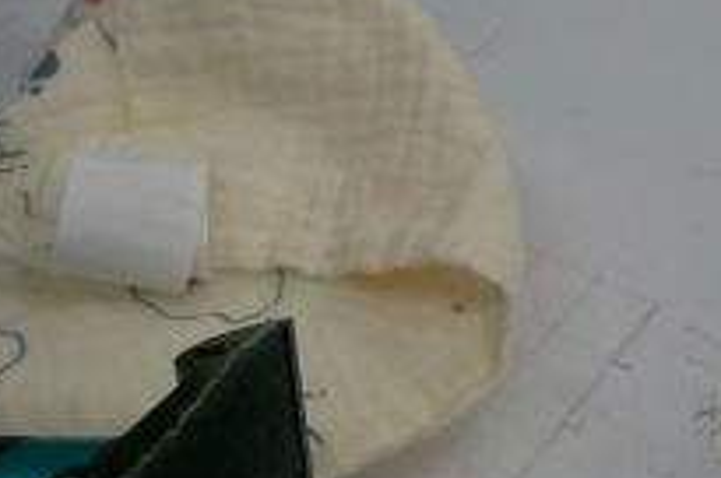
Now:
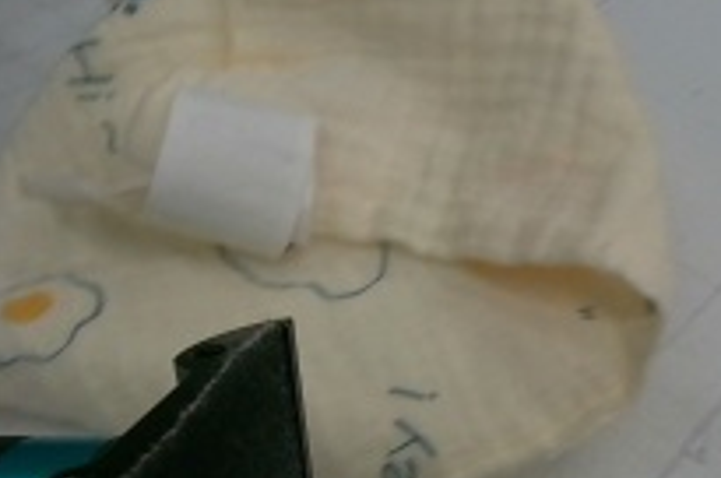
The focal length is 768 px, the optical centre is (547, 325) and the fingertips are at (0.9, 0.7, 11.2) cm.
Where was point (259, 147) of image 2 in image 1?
[155, 195]
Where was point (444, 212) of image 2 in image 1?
[329, 236]
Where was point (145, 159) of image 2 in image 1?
[52, 216]
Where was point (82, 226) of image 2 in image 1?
[7, 286]
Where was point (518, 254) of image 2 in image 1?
[387, 262]
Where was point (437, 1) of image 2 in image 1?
[308, 53]
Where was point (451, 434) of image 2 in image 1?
[340, 424]
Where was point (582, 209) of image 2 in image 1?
[438, 216]
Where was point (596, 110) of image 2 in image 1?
[451, 131]
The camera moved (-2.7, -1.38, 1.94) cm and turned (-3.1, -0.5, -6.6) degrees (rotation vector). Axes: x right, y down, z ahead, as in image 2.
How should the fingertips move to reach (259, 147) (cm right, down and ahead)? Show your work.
Same point in image 1: (155, 195)
Lens distortion: small
With the camera's turn undone = (155, 195) rotated by (3.1, 0.5, 6.6) degrees = (179, 108)
Parallax in x = 179 − 259 = -80 px
Pixels from centre = 179 − 547 = -368 px
Depth = (focal length × move right − pixels from centre × move ahead) ÷ parallax = (768 × (-2.7) − (-368) × 1.94) ÷ (-80) = (-2073.6 − (-713.92)) ÷ (-80) = -1359.68 ÷ (-80) = 17.0 cm
Right of the camera = (x − centre x) × depth ÷ focal length = (259 − 547) × 17.0 ÷ 768 = -6.4 cm
Down from the camera = (y − centre y) × depth ÷ focal length = (147 − 325) × 17.0 ÷ 768 = -3.9 cm
From the fingertips = (right, down, depth) − fingertips = (-6.4, -3.9, 17.0) − (0.9, 0.7, 11.2) = (-7.3, -4.6, 5.8) cm
Is that point where the fingertips would close? no
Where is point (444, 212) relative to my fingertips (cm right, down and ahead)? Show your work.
Same point in image 1: (329, 236)
Lens distortion: small
With the camera's turn undone = (329, 236) rotated by (3.1, 0.5, 6.6) degrees = (348, 170)
Parallax in x = 348 − 444 = -96 px
Pixels from centre = 348 − 547 = -199 px
Depth = (focal length × move right − pixels from centre × move ahead) ÷ parallax = (768 × (-2.7) − (-199) × 1.94) ÷ (-96) = (-2073.6 − (-386.06)) ÷ (-96) = -1687.54 ÷ (-96) = 17.6 cm
Right of the camera = (x − centre x) × depth ÷ focal length = (444 − 547) × 17.6 ÷ 768 = -2.4 cm
Down from the camera = (y − centre y) × depth ÷ focal length = (212 − 325) × 17.6 ÷ 768 = -2.6 cm
From the fingertips = (right, down, depth) − fingertips = (-2.4, -2.6, 17.6) − (0.9, 0.7, 11.2) = (-3.3, -3.3, 6.4) cm
Is that point where the fingertips would close? no
